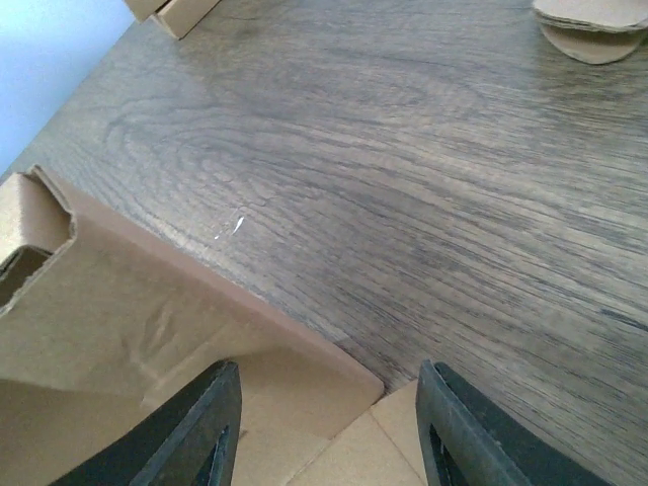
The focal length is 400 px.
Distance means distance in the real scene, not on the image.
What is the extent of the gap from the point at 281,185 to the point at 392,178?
73 millimetres

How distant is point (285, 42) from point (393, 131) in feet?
0.552

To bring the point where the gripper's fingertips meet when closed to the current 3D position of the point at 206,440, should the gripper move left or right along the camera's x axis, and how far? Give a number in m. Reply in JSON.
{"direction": "left", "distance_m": 0.025}

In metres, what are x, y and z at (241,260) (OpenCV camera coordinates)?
(-0.047, 0.010, 0.229)

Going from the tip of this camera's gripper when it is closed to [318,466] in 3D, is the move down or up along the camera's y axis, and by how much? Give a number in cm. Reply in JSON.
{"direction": "down", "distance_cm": 5.3}

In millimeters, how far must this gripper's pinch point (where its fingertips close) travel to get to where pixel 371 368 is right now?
71

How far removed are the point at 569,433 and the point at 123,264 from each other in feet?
0.440

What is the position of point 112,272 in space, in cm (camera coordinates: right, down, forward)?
(-3.5, 0.5, 6.5)

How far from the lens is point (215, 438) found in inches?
3.30

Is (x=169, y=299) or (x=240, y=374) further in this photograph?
(x=240, y=374)

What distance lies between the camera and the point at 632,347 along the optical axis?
123mm

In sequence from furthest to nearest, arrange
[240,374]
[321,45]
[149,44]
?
1. [149,44]
2. [321,45]
3. [240,374]

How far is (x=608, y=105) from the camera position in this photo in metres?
0.164

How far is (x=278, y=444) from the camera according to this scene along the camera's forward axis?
0.533ft

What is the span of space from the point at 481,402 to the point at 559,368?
0.077m

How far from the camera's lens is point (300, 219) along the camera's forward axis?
0.728 feet

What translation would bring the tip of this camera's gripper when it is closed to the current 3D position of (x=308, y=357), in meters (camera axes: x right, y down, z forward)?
(-0.005, -0.002, 0.016)

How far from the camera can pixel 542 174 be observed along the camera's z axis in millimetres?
164

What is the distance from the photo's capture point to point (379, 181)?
20.6cm

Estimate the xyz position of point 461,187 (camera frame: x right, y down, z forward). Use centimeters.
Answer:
(6.4, -2.5, 18.0)

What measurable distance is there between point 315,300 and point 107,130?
37.2 cm

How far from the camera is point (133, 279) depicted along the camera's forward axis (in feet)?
0.224

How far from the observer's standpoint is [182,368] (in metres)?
0.087

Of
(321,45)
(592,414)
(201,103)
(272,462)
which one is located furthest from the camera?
(201,103)

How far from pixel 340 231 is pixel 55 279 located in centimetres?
15.2

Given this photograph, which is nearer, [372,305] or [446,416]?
[446,416]

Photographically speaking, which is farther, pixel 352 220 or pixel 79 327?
pixel 352 220
